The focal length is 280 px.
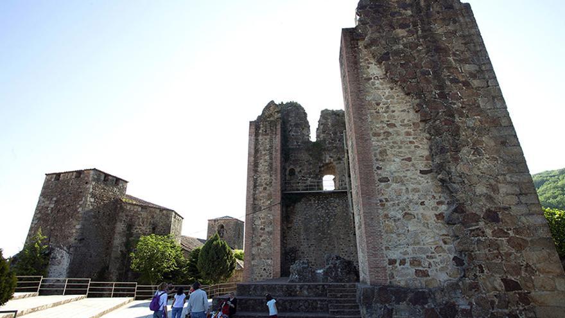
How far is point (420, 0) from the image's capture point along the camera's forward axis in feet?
27.9

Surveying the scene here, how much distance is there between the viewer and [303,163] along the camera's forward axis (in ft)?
54.3

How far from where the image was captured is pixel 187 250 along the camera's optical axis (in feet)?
86.2

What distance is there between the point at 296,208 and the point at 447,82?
32.3ft

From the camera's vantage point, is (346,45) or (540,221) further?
(346,45)

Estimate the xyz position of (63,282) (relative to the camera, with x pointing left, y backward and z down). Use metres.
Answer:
(13.67, -17.23, 7.71)

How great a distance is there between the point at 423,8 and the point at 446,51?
68.0 inches

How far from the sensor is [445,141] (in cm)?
685

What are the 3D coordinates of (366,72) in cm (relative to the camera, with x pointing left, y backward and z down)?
(-243, -798, -249)

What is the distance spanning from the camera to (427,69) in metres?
7.56

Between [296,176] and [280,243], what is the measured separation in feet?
13.6

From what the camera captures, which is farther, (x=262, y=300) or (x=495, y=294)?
(x=262, y=300)

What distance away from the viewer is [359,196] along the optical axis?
6980mm

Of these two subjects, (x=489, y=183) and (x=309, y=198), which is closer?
(x=489, y=183)

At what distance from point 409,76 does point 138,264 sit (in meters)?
19.3

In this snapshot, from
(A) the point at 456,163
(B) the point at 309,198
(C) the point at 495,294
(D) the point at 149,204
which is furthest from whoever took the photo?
(D) the point at 149,204

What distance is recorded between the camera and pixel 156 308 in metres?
6.91

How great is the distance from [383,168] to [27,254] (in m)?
21.6

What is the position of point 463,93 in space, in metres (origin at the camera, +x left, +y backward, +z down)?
(-4.75, -7.21, -1.71)

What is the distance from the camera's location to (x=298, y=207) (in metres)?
15.2

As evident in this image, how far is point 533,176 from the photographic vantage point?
177ft

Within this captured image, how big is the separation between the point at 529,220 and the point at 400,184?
2.65m

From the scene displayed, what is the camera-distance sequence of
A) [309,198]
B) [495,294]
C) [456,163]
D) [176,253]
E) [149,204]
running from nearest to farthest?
[495,294]
[456,163]
[309,198]
[176,253]
[149,204]
